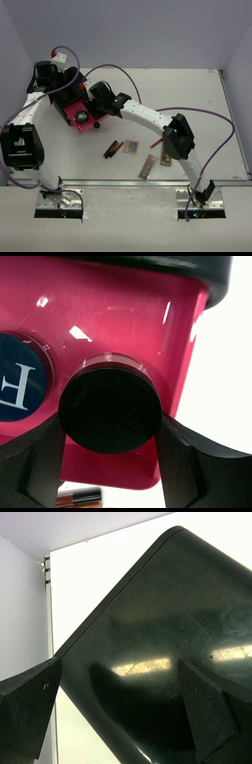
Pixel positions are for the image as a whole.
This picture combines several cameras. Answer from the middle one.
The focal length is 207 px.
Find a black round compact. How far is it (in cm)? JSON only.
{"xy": [109, 405], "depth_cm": 11.8}
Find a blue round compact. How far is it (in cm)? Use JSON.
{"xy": [3, 377], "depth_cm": 14.4}
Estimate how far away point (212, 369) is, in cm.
28.5
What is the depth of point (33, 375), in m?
0.14
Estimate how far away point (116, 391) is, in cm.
11.5
